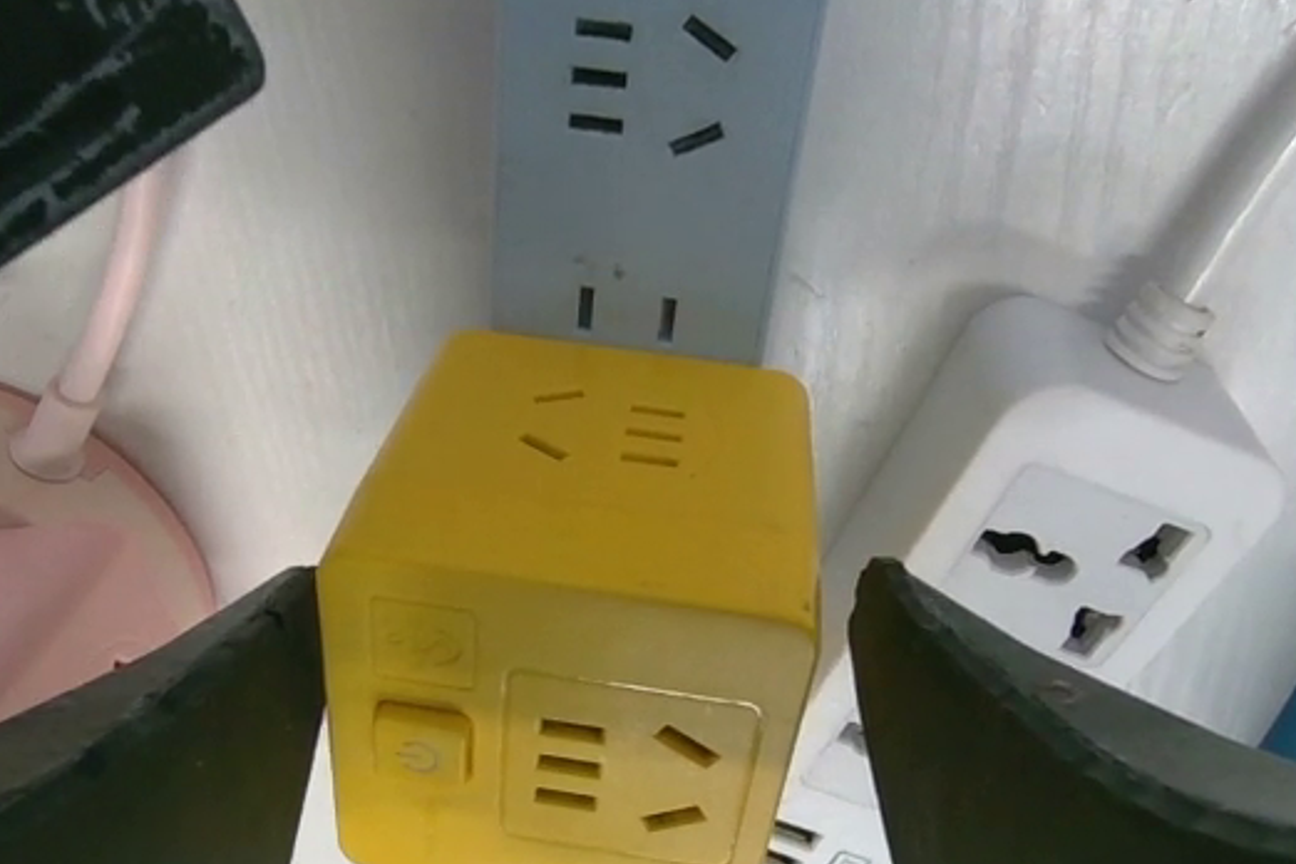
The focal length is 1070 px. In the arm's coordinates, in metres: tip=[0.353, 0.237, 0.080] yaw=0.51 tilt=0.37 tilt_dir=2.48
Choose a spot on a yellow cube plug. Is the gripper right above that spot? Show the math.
Yellow cube plug: at (572, 549)
Going straight down, the gripper lands at: (582, 585)
Gap right in the image ≈ 0.002 m
Gap up in the image ≈ 0.020 m
Image right, in the arm's axes = (cos(yaw), sin(yaw)) = (cos(0.51), sin(0.51)) = (0.873, 0.488)
Image up, in the arm's axes = (-sin(yaw), cos(yaw)) = (-0.488, 0.873)
Move = gap right × image right + gap up × image up = 0.002 × (0.873, 0.488) + 0.020 × (-0.488, 0.873) = (-0.008, 0.018) m
Goal = tip + move = (0.353, 0.237) + (-0.008, 0.018) = (0.345, 0.255) m
Distance to move = √((-0.008)² + 0.018²) = 0.01970 m
Lined up (within 0.02 m)? 0.01970 < 0.02, so yes
